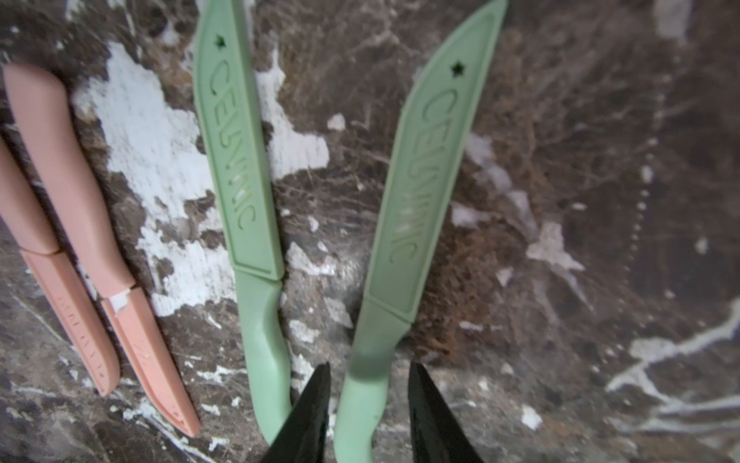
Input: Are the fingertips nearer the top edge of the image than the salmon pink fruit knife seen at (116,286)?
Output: Nope
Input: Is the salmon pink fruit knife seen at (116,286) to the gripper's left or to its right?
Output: Left
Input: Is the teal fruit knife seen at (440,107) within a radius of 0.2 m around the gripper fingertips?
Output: Yep
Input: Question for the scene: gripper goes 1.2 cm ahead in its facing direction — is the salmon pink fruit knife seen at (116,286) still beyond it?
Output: Yep
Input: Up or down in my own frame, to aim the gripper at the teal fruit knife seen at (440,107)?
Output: Up
